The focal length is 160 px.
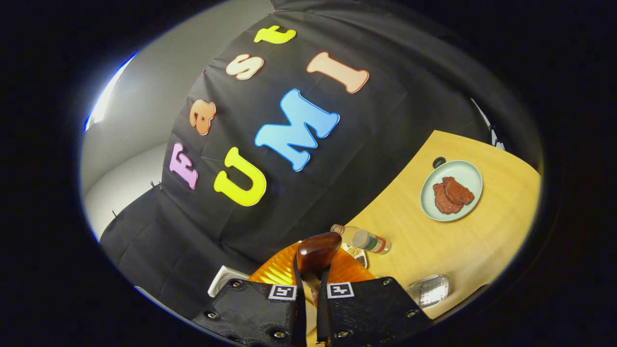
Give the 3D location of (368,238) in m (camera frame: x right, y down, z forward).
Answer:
(0.152, 0.184, 0.354)

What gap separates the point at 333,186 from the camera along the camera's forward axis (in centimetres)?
70.2

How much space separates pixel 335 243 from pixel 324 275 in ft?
0.088

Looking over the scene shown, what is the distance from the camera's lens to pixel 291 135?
0.662 m

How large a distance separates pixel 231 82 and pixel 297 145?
0.576m

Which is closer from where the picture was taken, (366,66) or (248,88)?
(366,66)

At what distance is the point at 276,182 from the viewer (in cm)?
73.4

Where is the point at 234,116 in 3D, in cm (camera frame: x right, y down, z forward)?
(-38.7, -35.2, 66.9)

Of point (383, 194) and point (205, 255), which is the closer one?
point (383, 194)

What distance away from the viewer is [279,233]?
816 millimetres

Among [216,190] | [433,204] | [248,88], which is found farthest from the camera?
[216,190]

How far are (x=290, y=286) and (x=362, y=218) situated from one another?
2.036 feet

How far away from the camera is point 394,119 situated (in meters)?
0.563

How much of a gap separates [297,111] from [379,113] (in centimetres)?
36.3

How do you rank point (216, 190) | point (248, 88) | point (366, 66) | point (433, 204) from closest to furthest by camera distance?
point (433, 204), point (366, 66), point (248, 88), point (216, 190)

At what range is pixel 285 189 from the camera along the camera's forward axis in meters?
0.739

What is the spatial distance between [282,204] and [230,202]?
327 millimetres

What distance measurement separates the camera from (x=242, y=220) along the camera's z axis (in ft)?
2.697

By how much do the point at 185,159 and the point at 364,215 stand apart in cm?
111.8

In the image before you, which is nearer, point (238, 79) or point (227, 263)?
point (238, 79)

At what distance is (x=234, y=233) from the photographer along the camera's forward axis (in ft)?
2.883

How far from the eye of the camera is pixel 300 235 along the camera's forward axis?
31.76 inches

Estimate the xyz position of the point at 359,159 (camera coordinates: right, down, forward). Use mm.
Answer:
(219, -87, 649)
